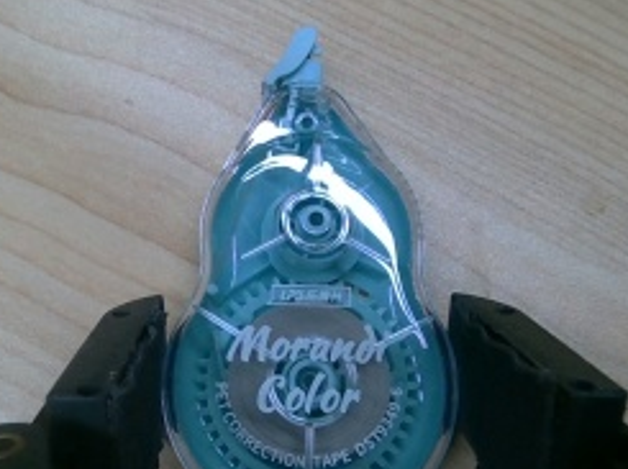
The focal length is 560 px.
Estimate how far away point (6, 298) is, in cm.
11.2
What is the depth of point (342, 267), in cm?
8.5
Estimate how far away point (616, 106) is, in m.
0.119
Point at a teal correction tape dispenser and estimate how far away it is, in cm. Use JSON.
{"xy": [308, 393], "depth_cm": 7.9}
